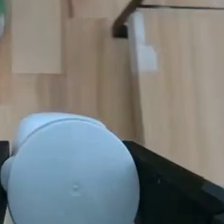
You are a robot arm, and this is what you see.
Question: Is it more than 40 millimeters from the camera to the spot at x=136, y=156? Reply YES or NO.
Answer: YES

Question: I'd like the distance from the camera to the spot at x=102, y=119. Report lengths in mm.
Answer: About 255 millimeters from the camera.

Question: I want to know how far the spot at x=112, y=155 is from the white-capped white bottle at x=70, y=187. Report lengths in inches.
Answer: About 0.6 inches.

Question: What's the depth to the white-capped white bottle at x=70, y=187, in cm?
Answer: Somewhere near 8.4 centimeters.

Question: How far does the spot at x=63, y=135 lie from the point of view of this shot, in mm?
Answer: Looks like 85 millimeters.

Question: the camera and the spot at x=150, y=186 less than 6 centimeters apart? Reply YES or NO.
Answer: NO

